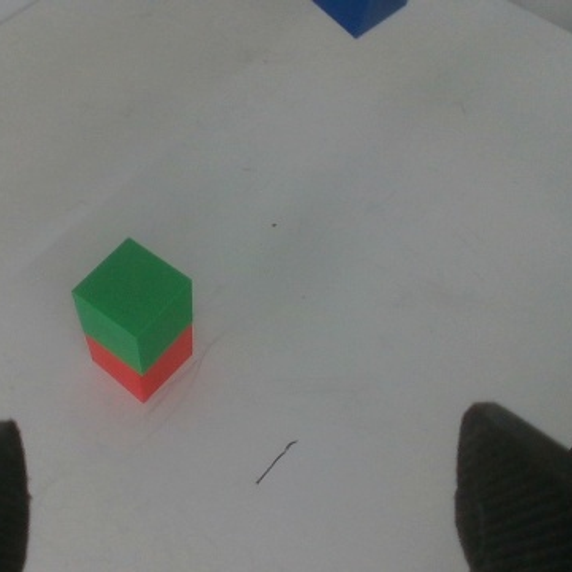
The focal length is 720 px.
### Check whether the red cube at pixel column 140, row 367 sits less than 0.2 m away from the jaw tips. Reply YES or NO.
NO.

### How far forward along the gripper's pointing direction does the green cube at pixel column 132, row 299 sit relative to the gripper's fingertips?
28.4 cm.

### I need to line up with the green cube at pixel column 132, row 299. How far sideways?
5.7 cm to the left, more or less.

